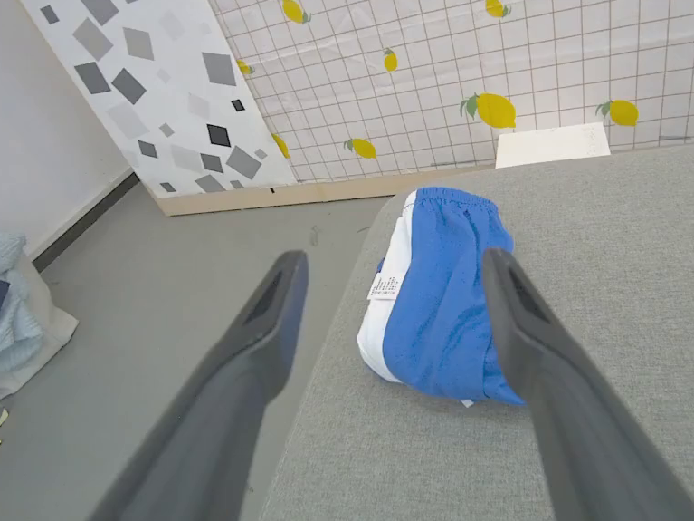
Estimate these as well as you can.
Q: So how far away from us is the lemon-print screen at 568,31 in this picture? Use m.
A: Approximately 0.754 m.
Q: What distance is the point at 261,350 from the camera at? Use m.
A: The depth is 0.080 m.
Q: Can you tell me which is farther away, the point at 566,113 or the point at 62,332?
A: The point at 62,332 lies farther out.
Q: The point at 393,519 closer than 0.7 m to the lens?
A: yes
